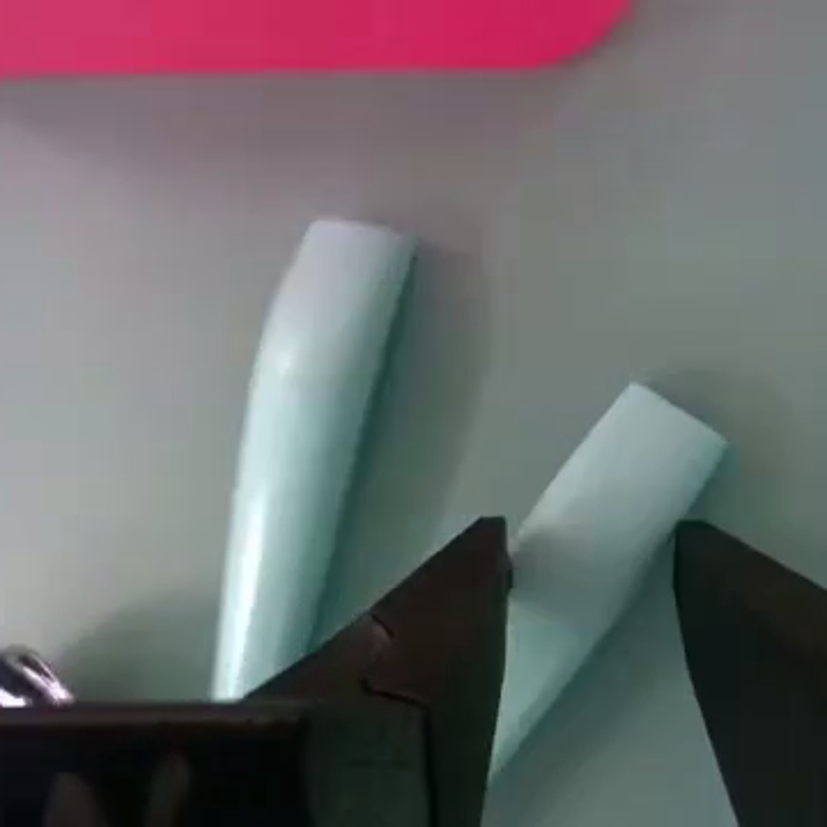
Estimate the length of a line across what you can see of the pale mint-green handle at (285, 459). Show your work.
Physical size ≈ 1.8 cm
Opposite edges: (241, 448), (348, 476)
Apparent size = √((348 - 241)² + (476 - 448)²) = 111 px
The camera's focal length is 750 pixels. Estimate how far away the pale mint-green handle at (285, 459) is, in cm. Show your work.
Distance = focal length × physical size / apparent size = 750 × 1.8 / 111 = 12.2 cm
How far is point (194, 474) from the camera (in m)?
0.14
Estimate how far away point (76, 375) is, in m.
0.15
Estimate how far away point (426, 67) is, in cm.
12.7
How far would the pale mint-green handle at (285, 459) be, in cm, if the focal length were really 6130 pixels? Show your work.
Distance = focal length × physical size / apparent size = 6130 × 1.8 / 111 = 99.4 cm
